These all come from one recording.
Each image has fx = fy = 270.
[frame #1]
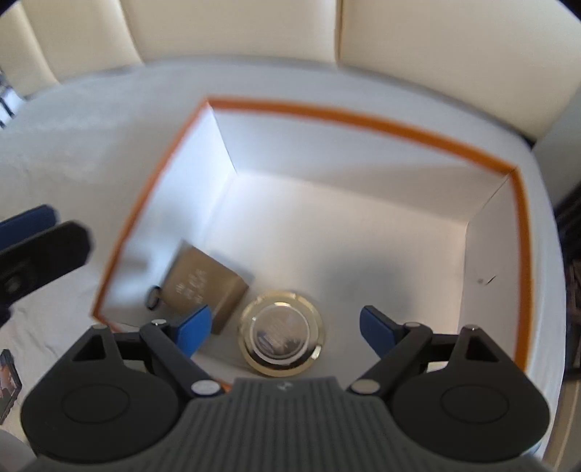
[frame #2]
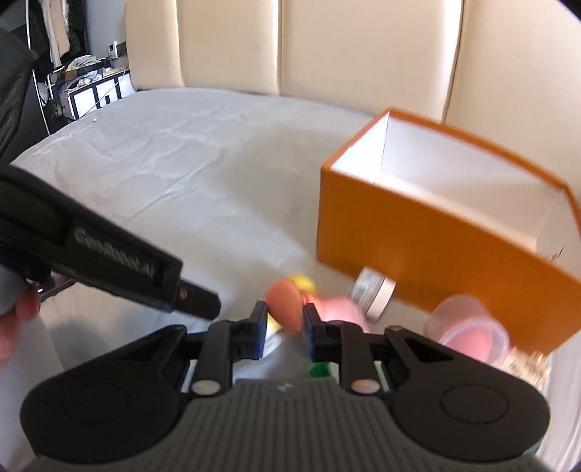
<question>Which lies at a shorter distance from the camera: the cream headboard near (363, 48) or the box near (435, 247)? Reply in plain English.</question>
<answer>The box sits closer.</answer>
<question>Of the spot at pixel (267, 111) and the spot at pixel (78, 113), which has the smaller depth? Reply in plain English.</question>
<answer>The spot at pixel (267, 111) sits closer.</answer>
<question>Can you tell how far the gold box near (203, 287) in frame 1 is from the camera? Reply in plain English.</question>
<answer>I'd estimate 0.230 m.</answer>
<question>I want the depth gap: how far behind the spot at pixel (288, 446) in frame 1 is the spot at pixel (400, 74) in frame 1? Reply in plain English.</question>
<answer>Looks like 0.333 m.</answer>
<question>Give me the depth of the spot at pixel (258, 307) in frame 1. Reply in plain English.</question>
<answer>0.246 m.</answer>
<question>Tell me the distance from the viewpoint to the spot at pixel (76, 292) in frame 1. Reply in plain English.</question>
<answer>About 0.287 m from the camera.</answer>
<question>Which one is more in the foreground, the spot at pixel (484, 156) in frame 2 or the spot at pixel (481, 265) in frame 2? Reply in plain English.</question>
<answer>The spot at pixel (481, 265) in frame 2 is nearer.</answer>
